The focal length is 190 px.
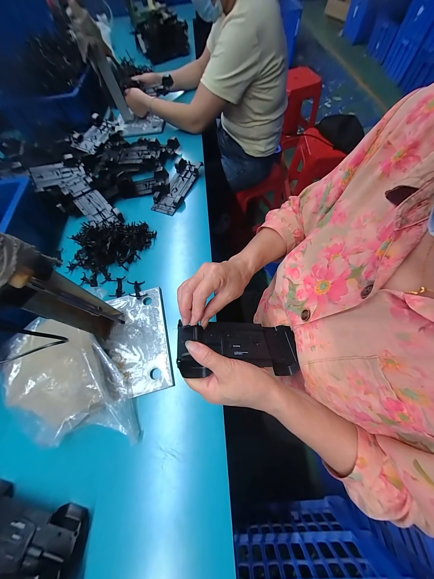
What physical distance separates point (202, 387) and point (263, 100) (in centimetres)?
85.2

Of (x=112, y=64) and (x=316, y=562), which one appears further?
(x=112, y=64)

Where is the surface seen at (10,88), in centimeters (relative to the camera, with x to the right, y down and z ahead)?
(-72.9, -70.8, 68.2)

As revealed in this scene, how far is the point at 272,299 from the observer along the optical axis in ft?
1.140

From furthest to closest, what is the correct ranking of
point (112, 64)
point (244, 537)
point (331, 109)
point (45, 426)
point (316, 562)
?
point (331, 109)
point (112, 64)
point (244, 537)
point (316, 562)
point (45, 426)

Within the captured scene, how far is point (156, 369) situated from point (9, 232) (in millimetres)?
493

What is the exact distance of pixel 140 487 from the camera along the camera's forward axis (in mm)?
280

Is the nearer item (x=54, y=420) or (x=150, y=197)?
(x=54, y=420)

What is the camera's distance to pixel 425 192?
144 mm

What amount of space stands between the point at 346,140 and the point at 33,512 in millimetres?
1536

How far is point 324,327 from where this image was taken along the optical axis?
0.222m

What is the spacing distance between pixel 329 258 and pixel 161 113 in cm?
77.7

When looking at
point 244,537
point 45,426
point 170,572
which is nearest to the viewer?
point 170,572

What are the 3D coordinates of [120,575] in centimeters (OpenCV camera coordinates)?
(-12.3, 36.3, 24.5)

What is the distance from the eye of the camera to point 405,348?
0.159 m

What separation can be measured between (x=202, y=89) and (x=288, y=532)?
1182 millimetres

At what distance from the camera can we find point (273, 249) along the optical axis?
338 millimetres

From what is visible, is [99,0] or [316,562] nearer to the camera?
[316,562]

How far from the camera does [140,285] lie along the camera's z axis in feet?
1.391

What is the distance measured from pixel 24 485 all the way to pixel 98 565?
147 millimetres

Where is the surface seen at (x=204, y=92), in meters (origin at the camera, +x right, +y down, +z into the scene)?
(-0.036, -0.582, 0.572)

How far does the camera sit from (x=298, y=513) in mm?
538

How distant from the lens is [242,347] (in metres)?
0.271
